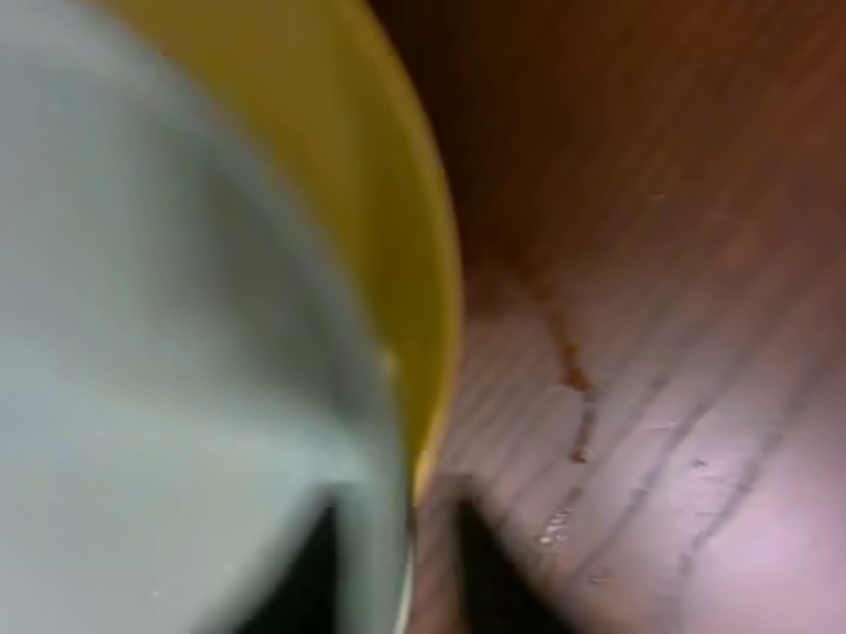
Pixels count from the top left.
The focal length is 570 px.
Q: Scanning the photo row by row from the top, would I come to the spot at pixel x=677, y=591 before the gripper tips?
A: No.
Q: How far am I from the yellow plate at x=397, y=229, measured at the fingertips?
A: Something like 53 mm.
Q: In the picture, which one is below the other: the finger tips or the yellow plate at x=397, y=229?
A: The finger tips appear below the yellow plate at x=397, y=229 in the picture.
